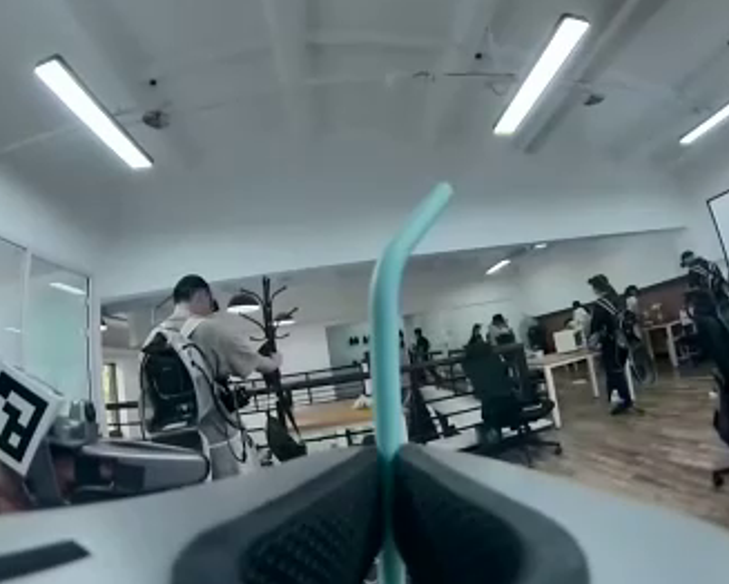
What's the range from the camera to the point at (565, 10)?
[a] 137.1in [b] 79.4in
b
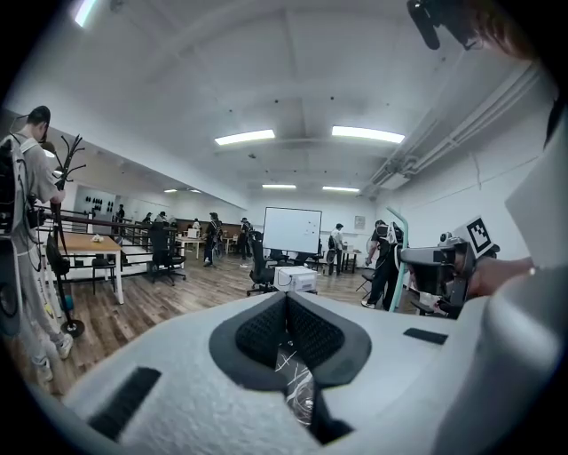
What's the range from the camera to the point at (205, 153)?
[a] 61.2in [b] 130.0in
b
